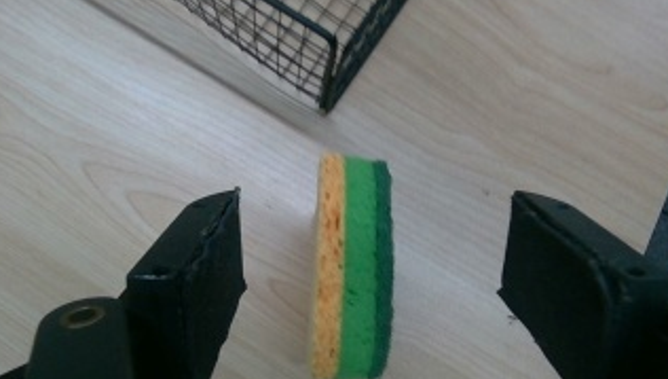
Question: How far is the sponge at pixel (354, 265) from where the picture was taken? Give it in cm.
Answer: 15.5

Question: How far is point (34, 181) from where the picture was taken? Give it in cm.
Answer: 24.0

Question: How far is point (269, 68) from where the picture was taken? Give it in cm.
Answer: 26.6

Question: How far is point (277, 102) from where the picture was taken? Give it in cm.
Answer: 26.2

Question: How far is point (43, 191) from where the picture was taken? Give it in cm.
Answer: 23.9

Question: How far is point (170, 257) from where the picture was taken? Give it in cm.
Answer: 7.2

